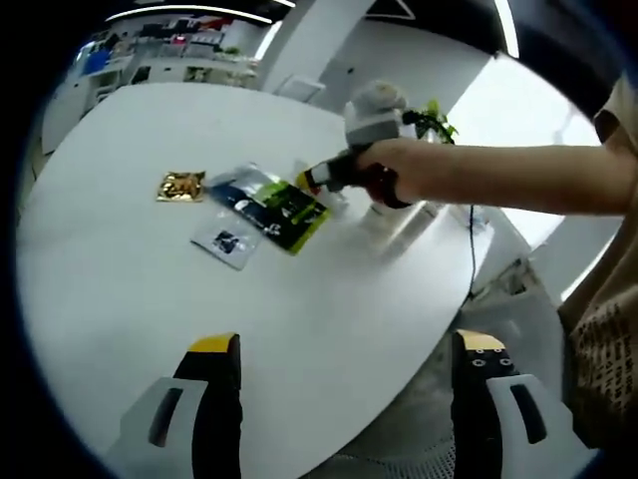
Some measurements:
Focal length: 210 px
How far is the spot at pixel (204,248) away from the spot at pixel (246,343) (inches)? Round it.
Answer: 4 in
How far is the spot at pixel (344,80) away from the spot at pixel (377,288) (inches)? Round it.
Answer: 132 in
How far is the spot at pixel (242,170) away from the spot at pixel (330,363) (inches)? Round it.
Answer: 11 in
Would you say the spot at pixel (242,170) lies more than 6 in from where the camera is? Answer yes or no.
Answer: yes
Which object has the greater depth, the spot at pixel (222,212) or the spot at pixel (344,80)?
Answer: the spot at pixel (344,80)
